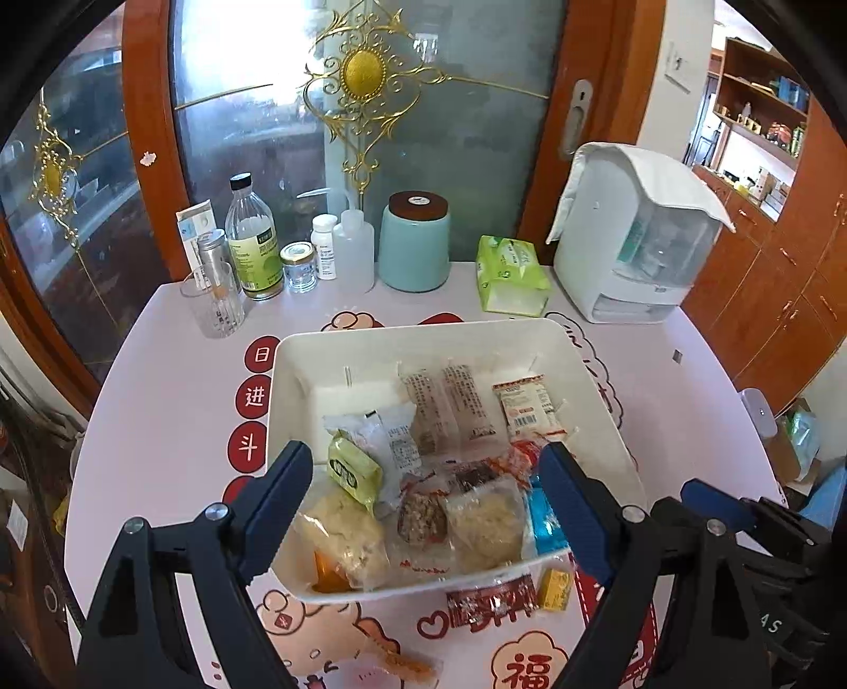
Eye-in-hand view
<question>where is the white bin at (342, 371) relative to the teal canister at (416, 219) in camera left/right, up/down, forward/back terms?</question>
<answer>0.082 m left, 0.205 m down, 0.056 m back.</answer>
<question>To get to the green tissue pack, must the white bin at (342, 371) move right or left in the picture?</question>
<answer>Right.</answer>
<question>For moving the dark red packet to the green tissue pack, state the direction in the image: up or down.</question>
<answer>Up.</answer>
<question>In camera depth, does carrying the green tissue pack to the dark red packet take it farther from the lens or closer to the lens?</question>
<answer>Closer.</answer>
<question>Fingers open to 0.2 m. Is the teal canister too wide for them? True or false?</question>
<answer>False.</answer>
